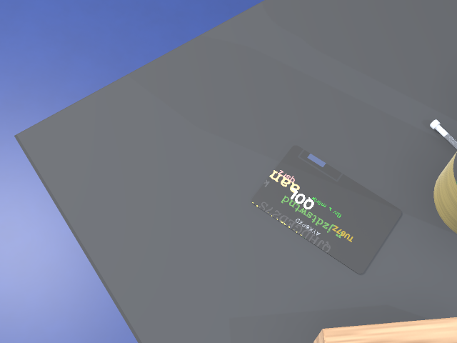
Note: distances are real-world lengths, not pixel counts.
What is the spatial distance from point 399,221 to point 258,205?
0.093 m

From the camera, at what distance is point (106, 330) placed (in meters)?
1.052

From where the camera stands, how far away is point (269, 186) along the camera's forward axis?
0.409 metres

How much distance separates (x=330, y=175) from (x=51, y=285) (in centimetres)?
80.3

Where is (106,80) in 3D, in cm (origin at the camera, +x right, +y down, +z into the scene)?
(-25.6, -19.1, 127.5)

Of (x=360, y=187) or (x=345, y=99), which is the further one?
(x=345, y=99)

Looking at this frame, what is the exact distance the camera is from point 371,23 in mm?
469

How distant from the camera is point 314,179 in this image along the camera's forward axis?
0.411m

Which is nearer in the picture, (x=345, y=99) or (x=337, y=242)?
(x=337, y=242)

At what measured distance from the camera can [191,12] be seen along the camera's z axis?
1352 mm

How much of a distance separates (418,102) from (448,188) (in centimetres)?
8.5

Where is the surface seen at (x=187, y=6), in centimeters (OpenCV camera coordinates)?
(-9.2, -36.8, 135.9)

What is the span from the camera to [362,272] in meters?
0.384

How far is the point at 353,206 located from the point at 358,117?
70 mm

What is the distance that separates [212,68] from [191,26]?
0.920 m

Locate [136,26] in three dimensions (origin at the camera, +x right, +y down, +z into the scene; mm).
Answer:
(-202, -320, 1336)

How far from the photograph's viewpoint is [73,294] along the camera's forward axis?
108.0 cm

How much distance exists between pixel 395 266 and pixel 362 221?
0.035 metres

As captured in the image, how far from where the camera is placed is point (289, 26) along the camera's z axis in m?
0.469

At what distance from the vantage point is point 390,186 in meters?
0.410
